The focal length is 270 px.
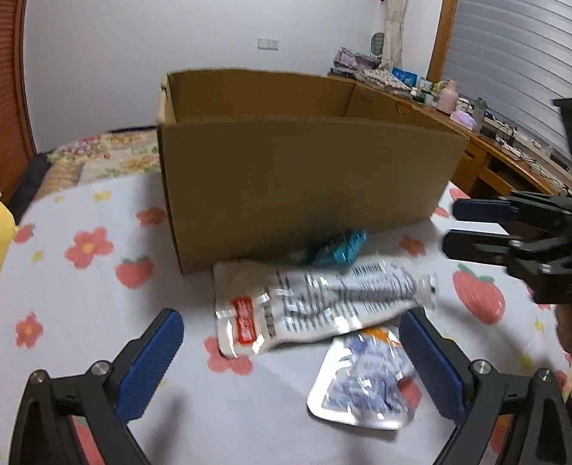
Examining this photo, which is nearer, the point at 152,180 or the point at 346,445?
the point at 346,445

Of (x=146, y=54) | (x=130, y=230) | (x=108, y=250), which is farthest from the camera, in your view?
(x=146, y=54)

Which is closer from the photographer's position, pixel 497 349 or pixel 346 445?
pixel 346 445

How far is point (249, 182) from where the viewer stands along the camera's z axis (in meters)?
0.162

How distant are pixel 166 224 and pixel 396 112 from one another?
32.5 cm

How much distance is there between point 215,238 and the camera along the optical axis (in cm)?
18.3

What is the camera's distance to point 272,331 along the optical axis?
167 mm

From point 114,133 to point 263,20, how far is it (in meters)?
1.354

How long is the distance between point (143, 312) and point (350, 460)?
16.8cm

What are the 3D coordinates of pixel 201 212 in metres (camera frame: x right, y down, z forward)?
(-0.054, -0.013, 0.162)

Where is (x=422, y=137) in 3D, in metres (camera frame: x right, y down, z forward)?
(0.116, -0.082, 0.194)

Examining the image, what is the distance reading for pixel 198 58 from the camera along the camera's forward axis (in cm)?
151.3

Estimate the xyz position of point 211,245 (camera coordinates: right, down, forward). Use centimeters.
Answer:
(-5.4, 0.9, 18.5)

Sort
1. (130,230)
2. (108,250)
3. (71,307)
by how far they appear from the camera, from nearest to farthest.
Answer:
(71,307)
(108,250)
(130,230)

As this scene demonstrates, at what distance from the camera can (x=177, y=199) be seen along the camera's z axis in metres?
0.149

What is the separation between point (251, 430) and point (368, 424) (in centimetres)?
6.9

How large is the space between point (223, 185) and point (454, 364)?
5.80 inches

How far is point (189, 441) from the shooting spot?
4.13 inches

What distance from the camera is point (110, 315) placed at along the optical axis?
15.6 cm

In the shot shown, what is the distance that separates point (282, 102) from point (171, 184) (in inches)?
11.02

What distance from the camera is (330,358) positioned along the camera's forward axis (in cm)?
15.9

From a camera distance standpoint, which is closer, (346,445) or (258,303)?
(346,445)

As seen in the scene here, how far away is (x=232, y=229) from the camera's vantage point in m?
0.183
